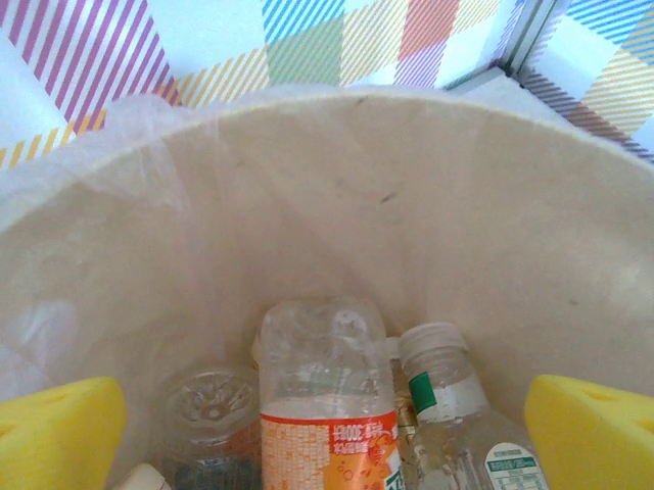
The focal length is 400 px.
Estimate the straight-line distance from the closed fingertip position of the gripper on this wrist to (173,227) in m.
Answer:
0.08

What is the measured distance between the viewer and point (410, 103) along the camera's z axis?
5.18 inches

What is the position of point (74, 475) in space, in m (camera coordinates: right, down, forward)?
(-0.047, 0.044, 0.076)

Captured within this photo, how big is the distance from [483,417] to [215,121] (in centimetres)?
19.0

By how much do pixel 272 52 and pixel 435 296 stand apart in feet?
0.90

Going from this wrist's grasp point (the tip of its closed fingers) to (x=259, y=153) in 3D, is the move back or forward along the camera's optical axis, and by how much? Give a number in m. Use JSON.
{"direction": "forward", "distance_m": 0.045}

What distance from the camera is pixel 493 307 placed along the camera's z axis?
19.9cm

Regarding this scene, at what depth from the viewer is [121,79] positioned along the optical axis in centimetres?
30.0

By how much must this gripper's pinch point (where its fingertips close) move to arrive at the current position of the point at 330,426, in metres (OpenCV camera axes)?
(0.003, 0.031, 0.055)

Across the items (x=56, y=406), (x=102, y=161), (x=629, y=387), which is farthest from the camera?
(x=629, y=387)

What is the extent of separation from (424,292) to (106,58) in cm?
27.0

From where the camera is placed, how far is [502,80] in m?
0.60

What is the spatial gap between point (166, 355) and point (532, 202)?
17.9 centimetres

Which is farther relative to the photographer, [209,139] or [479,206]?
[479,206]

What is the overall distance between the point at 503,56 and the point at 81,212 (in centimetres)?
68.6

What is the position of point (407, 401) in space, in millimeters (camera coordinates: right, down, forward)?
(51, 91, 235)

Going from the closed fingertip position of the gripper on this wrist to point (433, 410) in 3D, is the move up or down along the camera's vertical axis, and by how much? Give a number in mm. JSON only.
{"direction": "down", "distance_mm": 52}

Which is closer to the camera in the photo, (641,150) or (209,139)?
(209,139)

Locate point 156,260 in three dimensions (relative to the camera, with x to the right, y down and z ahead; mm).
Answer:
(-60, 5, 146)

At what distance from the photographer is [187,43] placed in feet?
1.02

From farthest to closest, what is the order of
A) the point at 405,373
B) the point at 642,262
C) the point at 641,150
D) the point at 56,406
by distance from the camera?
the point at 641,150, the point at 405,373, the point at 642,262, the point at 56,406

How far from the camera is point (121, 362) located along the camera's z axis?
170mm

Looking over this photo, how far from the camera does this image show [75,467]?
0.08m

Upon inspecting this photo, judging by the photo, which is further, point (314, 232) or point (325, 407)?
point (314, 232)

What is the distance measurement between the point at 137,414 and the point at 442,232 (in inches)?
6.81

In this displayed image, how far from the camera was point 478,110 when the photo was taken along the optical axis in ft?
0.43

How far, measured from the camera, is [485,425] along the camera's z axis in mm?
197
